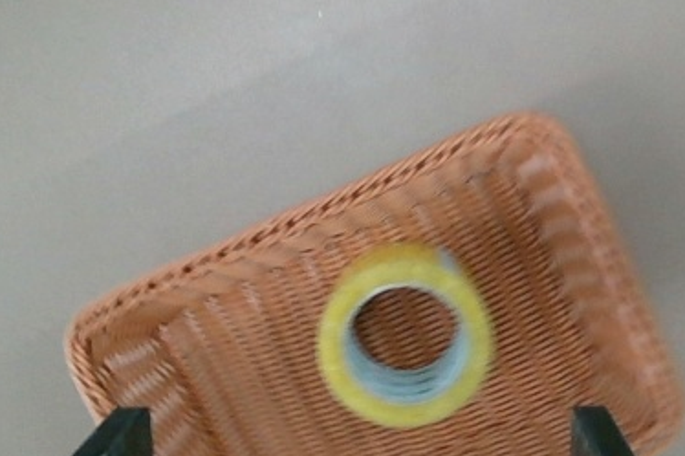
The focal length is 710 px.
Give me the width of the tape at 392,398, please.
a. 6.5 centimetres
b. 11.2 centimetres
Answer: b. 11.2 centimetres
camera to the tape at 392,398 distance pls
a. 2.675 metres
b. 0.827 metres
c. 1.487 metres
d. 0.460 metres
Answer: d. 0.460 metres
